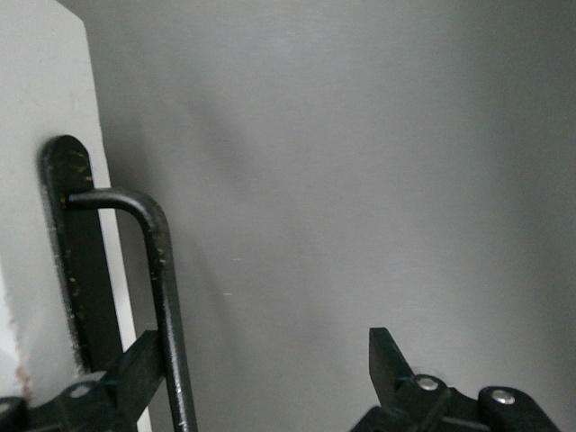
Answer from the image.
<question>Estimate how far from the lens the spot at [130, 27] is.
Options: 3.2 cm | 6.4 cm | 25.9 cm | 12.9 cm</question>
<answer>25.9 cm</answer>
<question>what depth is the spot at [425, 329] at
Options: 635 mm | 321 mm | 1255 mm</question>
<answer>321 mm</answer>
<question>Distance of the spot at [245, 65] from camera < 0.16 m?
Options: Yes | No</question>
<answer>No</answer>
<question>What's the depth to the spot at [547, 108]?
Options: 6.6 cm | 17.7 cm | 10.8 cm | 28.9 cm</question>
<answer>28.9 cm</answer>
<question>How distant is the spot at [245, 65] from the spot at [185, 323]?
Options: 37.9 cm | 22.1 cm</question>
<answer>22.1 cm</answer>
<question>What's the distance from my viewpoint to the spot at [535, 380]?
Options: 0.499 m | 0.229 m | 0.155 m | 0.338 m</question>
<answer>0.338 m</answer>
